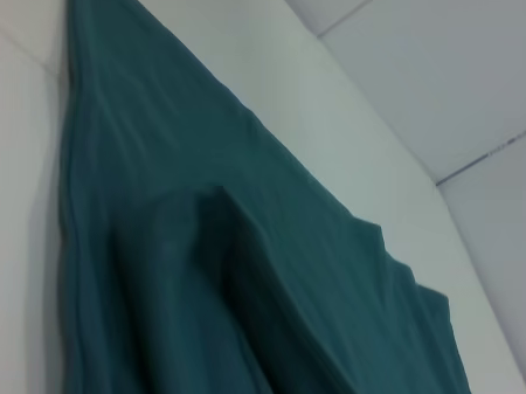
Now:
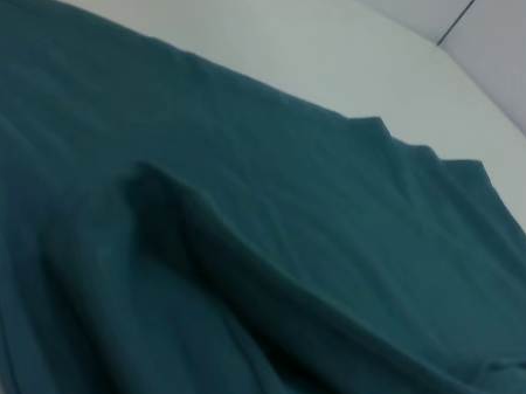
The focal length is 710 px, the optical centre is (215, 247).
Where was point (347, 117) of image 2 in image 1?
[353, 215]
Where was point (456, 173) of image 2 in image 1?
[425, 299]
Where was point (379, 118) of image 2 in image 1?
[379, 227]
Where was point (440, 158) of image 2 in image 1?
[416, 281]
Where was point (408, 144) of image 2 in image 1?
[394, 259]
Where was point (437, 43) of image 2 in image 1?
[436, 184]
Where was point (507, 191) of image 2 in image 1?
[460, 332]
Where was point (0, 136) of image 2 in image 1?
[99, 120]
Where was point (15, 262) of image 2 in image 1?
[93, 228]
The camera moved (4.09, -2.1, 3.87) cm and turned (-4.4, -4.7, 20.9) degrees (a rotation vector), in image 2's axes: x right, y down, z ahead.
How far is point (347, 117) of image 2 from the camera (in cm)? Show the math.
In image 1: (353, 215)
Lens distortion: small
Corrected for the turn = (353, 215) rotated by (4.4, 4.7, -20.9) degrees = (384, 101)
Parallax in x = 384 - 347 = 37 px
Pixels from centre = 384 - 215 = 169 px
Depth = (focal length × move right - pixels from centre × move ahead) / parallax = (710 × 4.09 - 169 × 3.87) / 37 = (2903.9 - 654.03) / 37 = 2249.87 / 37 = 60.8 cm
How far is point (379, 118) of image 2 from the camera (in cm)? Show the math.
In image 1: (379, 227)
Lens distortion: small
Corrected for the turn = (379, 227) rotated by (4.4, 4.7, -20.9) degrees = (413, 103)
Parallax in x = 413 - 379 = 34 px
Pixels from centre = 413 - 215 = 198 px
Depth = (focal length × move right - pixels from centre × move ahead) / parallax = (710 × 4.09 - 198 × 3.87) / 34 = (2903.9 - 766.26) / 34 = 2137.64 / 34 = 62.9 cm
